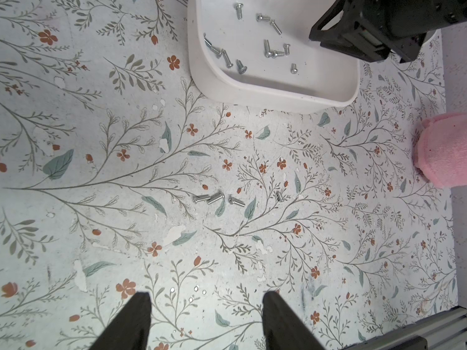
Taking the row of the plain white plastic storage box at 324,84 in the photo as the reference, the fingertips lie below it.
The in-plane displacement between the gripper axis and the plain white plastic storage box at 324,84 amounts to 18.4 cm to the right and 7.2 cm up.
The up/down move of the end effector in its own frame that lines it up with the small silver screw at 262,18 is 15.2 cm up.
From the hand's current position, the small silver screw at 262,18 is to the right.
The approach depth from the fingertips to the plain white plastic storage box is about 30.5 cm.
